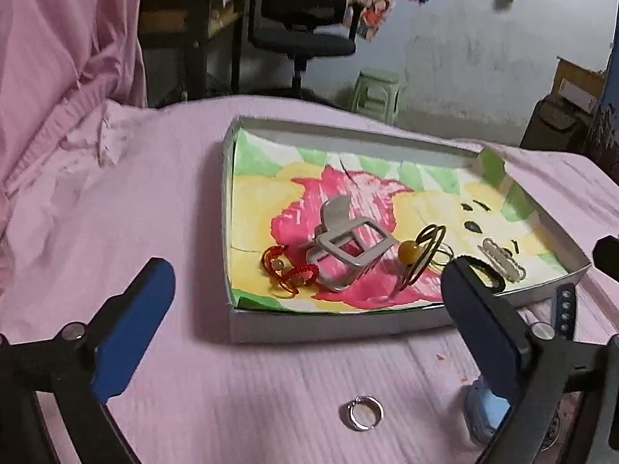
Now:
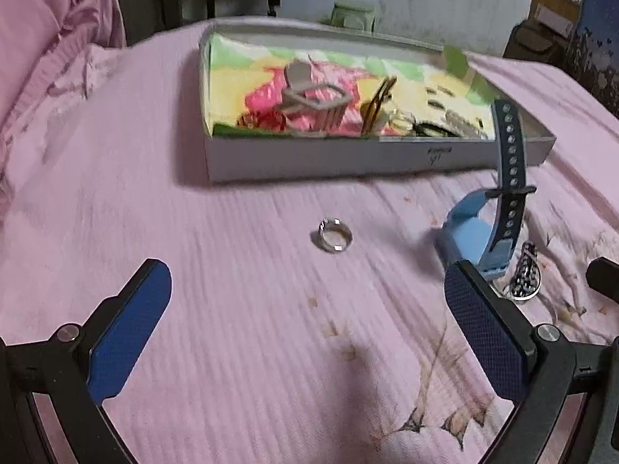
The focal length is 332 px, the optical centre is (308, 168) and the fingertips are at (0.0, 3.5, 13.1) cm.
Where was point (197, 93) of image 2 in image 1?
[217, 219]
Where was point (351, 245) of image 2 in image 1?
[381, 422]
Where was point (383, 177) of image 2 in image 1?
[417, 334]
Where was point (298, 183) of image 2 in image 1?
[327, 346]
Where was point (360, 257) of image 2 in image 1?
[389, 436]
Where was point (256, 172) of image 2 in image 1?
[283, 338]
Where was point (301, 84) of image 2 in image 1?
[337, 225]
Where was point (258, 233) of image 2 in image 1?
[284, 409]
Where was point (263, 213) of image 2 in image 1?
[289, 385]
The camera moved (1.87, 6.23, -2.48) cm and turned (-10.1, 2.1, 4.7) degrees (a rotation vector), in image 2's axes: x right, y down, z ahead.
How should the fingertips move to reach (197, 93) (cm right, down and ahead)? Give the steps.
Match in image 1: (217, 219)
Lens distortion: too large to triangulate
Depth ≈ 28.8 cm
Right of the camera ≈ -10.2 cm
Down from the camera ≈ -6.9 cm
Offset = (right, down, depth) - fingertips = (-10.2, -6.9, 28.8) - (0.0, 3.5, 13.1) = (-10.2, -10.4, 15.7) cm
Would the fingertips close on that exact spot? no
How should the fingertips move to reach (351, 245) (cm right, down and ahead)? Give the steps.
Match in image 1: (381, 422)
Lens distortion: too large to triangulate
Depth ≈ 18.2 cm
Right of the camera = (x - centre x) × depth / focal length = (351 - 308) × 18.2 / 332 = 2.4 cm
Down from the camera = (y - centre y) × depth / focal length = (245 - 168) × 18.2 / 332 = 4.2 cm
Offset = (right, down, depth) - fingertips = (2.4, 4.2, 18.2) - (0.0, 3.5, 13.1) = (2.4, 0.7, 5.1) cm
Would the fingertips close on that exact spot? no
